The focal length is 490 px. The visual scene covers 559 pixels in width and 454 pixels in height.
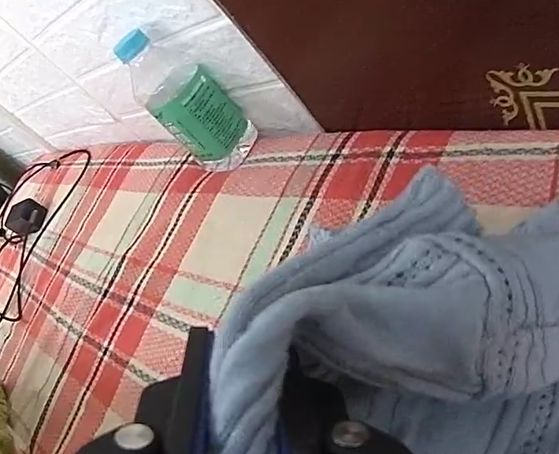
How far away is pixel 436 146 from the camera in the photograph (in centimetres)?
30.5

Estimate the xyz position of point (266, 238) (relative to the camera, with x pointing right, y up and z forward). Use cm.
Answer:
(-0.9, -0.8, 35.5)

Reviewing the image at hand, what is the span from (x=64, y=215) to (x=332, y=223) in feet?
1.499

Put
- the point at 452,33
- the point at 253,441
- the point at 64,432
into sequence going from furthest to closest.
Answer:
the point at 64,432 > the point at 452,33 > the point at 253,441

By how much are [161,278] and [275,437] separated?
0.341m

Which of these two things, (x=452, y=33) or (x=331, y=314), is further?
(x=452, y=33)

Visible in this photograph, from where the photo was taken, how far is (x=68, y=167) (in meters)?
0.734

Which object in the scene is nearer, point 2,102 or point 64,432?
point 64,432

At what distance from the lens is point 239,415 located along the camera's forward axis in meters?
0.086

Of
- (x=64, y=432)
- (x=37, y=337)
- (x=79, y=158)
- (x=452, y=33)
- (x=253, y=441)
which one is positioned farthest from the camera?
(x=79, y=158)

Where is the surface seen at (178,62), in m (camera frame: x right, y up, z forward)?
(-0.087, 0.144, 0.400)

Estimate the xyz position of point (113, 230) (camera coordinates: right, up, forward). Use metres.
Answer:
(-0.183, -0.004, 0.515)

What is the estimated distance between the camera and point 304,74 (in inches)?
13.15

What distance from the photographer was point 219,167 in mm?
449

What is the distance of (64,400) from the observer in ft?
1.313

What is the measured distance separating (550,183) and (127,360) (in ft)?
1.106

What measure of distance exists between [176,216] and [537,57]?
33.8 centimetres

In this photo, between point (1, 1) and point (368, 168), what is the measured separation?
1.434 feet

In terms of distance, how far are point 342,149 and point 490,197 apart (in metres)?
0.134

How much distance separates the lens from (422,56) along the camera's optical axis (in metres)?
0.264

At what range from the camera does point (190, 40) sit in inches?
15.05

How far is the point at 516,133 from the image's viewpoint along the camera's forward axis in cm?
27.1

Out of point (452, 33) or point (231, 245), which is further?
point (231, 245)
